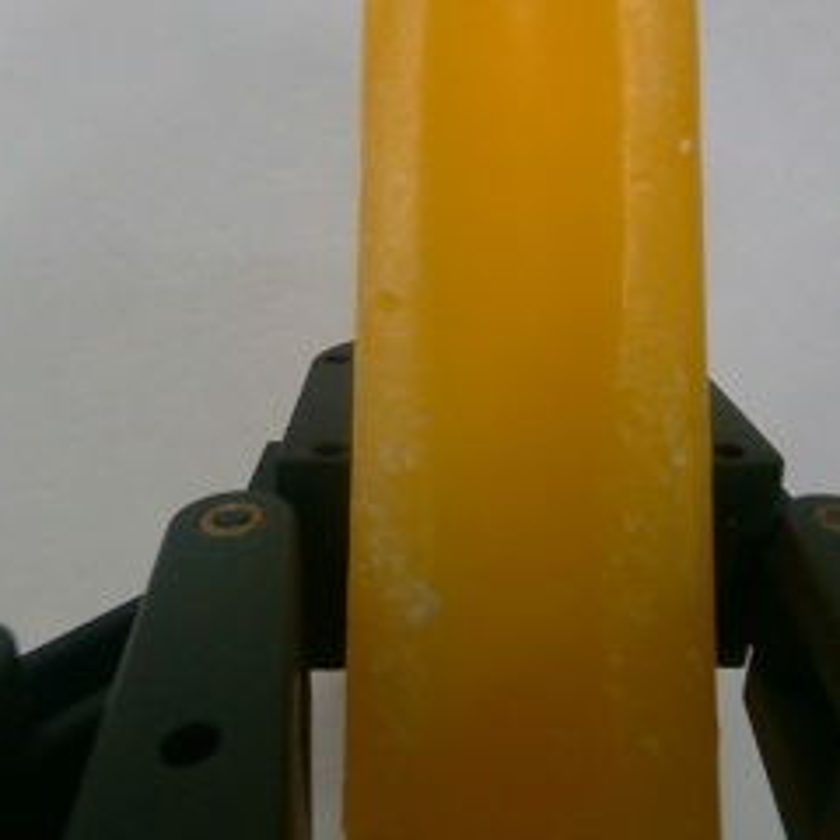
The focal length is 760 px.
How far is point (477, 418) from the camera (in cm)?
7.3
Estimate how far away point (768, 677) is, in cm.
7.9
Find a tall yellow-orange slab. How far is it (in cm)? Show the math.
Location: (533, 715)
Opposite edges: (358, 420), (705, 420)
Size in pixels = 705 − 358 = 347 px
True size ≈ 3.4 cm
Distance = focal length × true size ÷ size in pixels = 760 × 3.4 ÷ 347 = 7.4 cm
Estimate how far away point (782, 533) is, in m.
0.078
